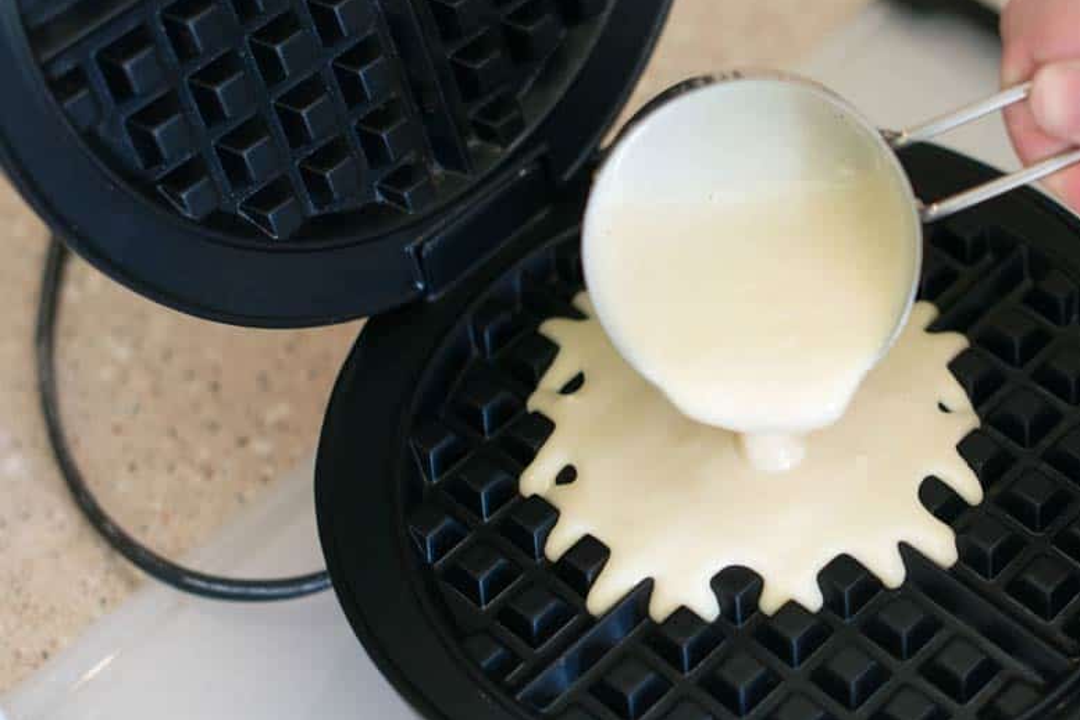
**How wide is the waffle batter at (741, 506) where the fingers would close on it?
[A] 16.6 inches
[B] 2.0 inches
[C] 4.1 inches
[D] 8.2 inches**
[C] 4.1 inches

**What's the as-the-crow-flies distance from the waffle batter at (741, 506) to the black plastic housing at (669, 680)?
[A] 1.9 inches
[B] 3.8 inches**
[A] 1.9 inches

